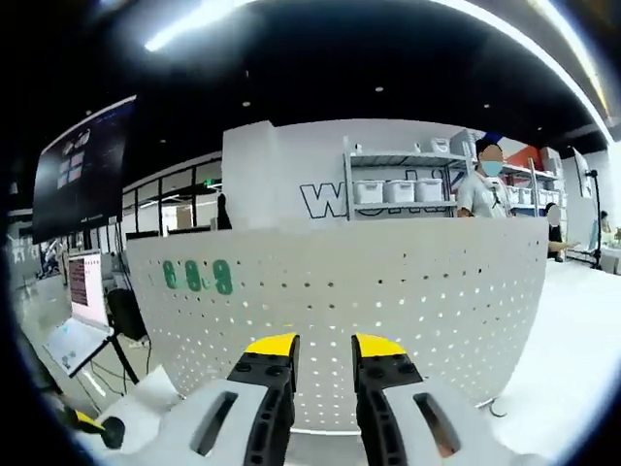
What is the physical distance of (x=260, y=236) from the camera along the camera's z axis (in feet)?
0.70

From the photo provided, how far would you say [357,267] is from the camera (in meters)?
0.21

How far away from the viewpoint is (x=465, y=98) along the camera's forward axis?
181.8cm

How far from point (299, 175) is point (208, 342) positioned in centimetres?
268.6

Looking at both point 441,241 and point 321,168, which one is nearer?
point 441,241

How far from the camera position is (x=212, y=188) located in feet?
10.91

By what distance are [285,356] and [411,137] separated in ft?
10.53

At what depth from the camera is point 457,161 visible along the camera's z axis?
2.07 meters

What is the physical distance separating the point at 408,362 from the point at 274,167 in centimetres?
293.7

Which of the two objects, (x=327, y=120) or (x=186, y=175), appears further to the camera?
(x=186, y=175)

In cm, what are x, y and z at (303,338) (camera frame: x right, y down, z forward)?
(-2.4, 11.8, 22.2)

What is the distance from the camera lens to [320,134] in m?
2.65

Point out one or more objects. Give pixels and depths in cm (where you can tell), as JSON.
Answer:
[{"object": "monitor", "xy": [85, 282]}, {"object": "person", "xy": [482, 185], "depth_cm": 116.6}]

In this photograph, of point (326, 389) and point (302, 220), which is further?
point (302, 220)

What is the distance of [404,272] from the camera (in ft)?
0.66

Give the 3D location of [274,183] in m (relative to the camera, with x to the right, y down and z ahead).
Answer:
(-0.685, -0.778, 2.729)

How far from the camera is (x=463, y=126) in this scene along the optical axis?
2.42m

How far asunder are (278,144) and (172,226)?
2815 millimetres
